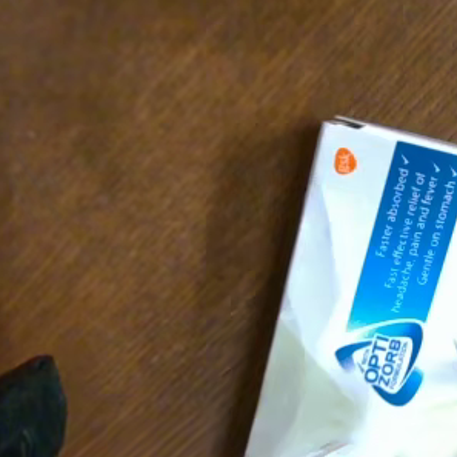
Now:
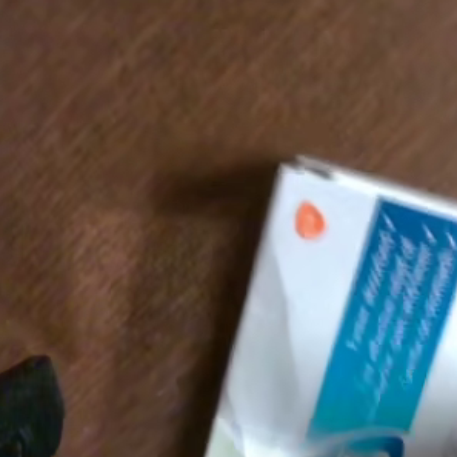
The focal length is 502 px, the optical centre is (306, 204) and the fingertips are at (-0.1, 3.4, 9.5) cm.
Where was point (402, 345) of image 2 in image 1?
[418, 252]
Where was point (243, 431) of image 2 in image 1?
[299, 321]
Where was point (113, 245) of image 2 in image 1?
[193, 195]
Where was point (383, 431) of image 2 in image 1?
[406, 319]
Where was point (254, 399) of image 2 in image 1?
[306, 297]
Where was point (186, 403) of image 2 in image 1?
[254, 320]
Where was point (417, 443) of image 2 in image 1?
[433, 330]
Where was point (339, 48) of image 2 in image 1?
[367, 30]
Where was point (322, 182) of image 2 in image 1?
[354, 132]
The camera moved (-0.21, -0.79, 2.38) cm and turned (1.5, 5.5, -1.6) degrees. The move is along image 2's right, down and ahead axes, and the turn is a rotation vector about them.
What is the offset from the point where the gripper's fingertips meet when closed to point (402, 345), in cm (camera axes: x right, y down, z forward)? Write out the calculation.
In image 1: (418, 252)
Lens distortion: small
Corrected for the turn = (418, 252) rotated by (-1.5, -5.5, 1.6) degrees = (367, 267)
Shift in y = 267 − 345 = -78 px
Pixels from centre = 267 − 204 = 63 px
Depth = (focal length × move down − pixels from centre × move ahead) ÷ shift = (502 × (-0.79) − 63 × 2.38) ÷ (-78) = (-396.58 − 149.94) ÷ (-78) = -546.52 ÷ (-78) = 7.0 cm
Right of the camera = (x − centre x) × depth ÷ focal length = (402 − 306) × 7.0 ÷ 502 = 1.3 cm
Down from the camera = (y − centre y) × depth ÷ focal length = (345 − 204) × 7.0 ÷ 502 = 2.0 cm
Offset = (right, down, depth) − fingertips = (1.3, 2.0, 7.0) − (-0.1, 3.4, 9.5) = (1.4, -1.4, -2.5) cm
Between the fingers? no
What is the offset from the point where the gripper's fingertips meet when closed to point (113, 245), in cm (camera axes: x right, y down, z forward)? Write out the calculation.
In image 1: (193, 195)
Lens distortion: small
Corrected for the turn = (193, 195) rotated by (-1.5, -5.5, 1.6) degrees = (141, 204)
Shift in y = 204 − 245 = -41 px
Pixels from centre = 204 − 204 = 0 px
Depth = (focal length × move down − pixels from centre × move ahead) ÷ shift = (502 × (-0.79) − 0 × 2.38) ÷ (-41) = (-396.58 − 0) ÷ (-41) = -396.58 ÷ (-41) = 9.7 cm
Right of the camera = (x − centre x) × depth ÷ focal length = (113 − 306) × 9.7 ÷ 502 = -3.7 cm
Down from the camera = (y − centre y) × depth ÷ focal length = (245 − 204) × 9.7 ÷ 502 = 0.8 cm
Offset = (right, down, depth) − fingertips = (-3.7, 0.8, 9.7) − (-0.1, 3.4, 9.5) = (-3.6, -2.6, 0.2) cm
Between the fingers? no
